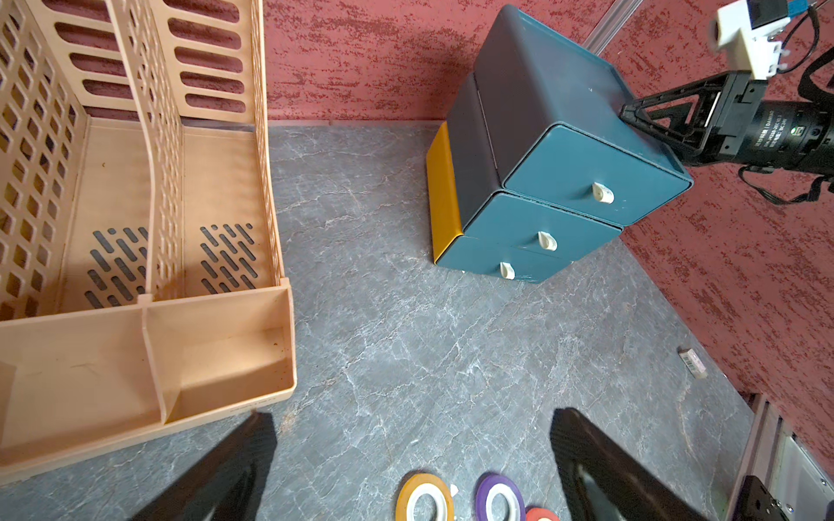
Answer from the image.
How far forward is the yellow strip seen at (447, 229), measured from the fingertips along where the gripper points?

Around 0.288 metres

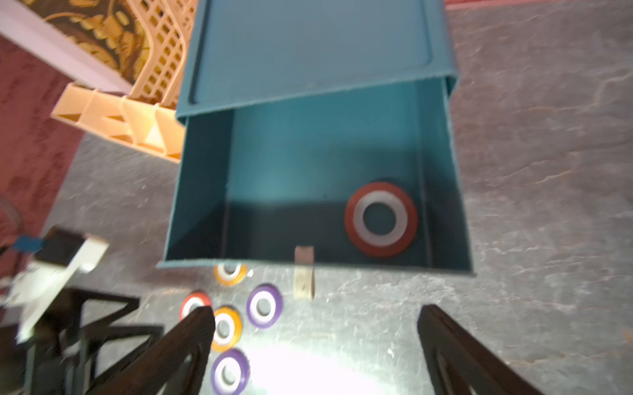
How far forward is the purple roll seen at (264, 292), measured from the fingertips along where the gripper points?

Around 0.172 metres

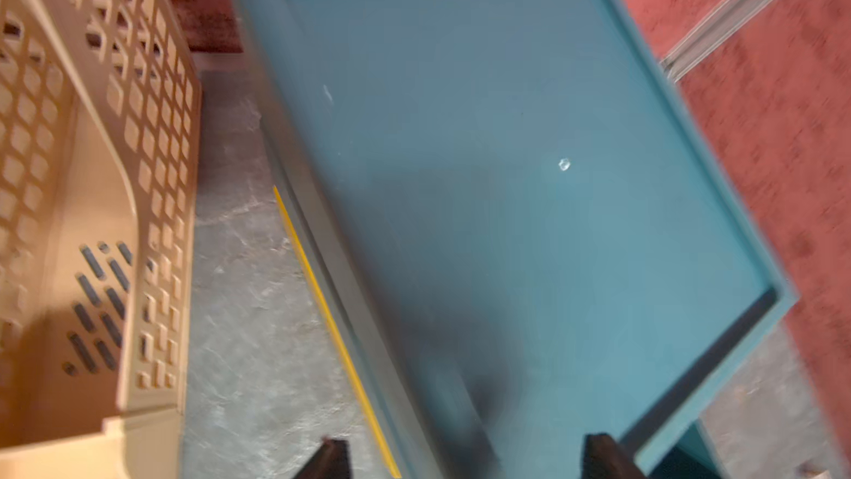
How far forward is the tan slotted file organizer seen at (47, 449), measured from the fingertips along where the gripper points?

Around 0.046 metres

